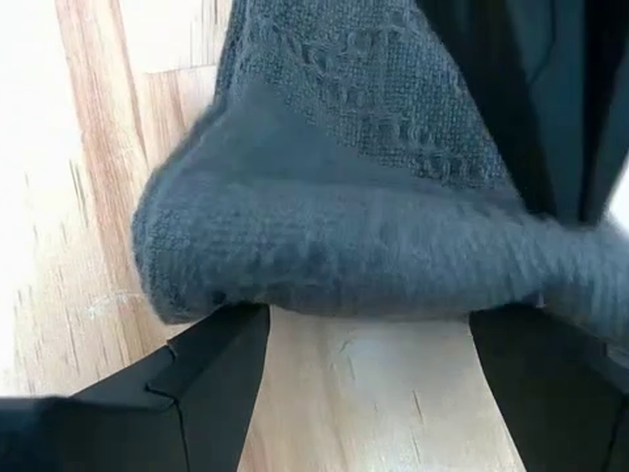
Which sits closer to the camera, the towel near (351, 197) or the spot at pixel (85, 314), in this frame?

Of the towel near (351, 197) and the spot at pixel (85, 314), nearest the camera position is the towel near (351, 197).

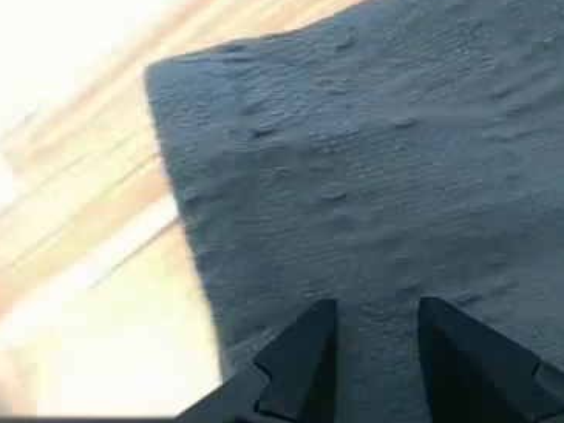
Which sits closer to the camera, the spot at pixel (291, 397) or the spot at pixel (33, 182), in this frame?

Of the spot at pixel (291, 397) and the spot at pixel (33, 182), nearest the camera position is the spot at pixel (291, 397).

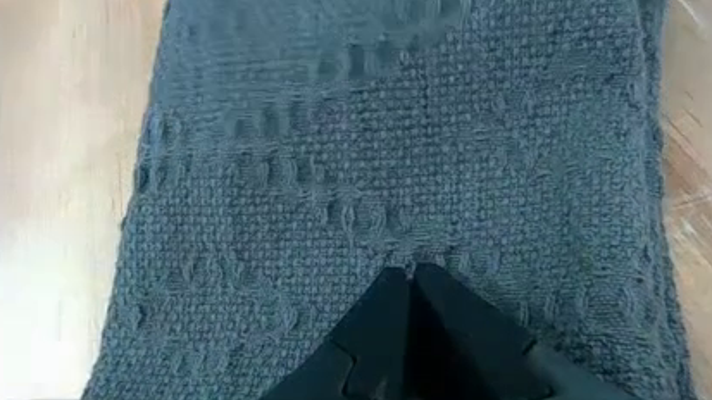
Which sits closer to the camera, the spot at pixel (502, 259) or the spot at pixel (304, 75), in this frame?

Of the spot at pixel (502, 259) and the spot at pixel (304, 75), nearest the camera position is the spot at pixel (502, 259).

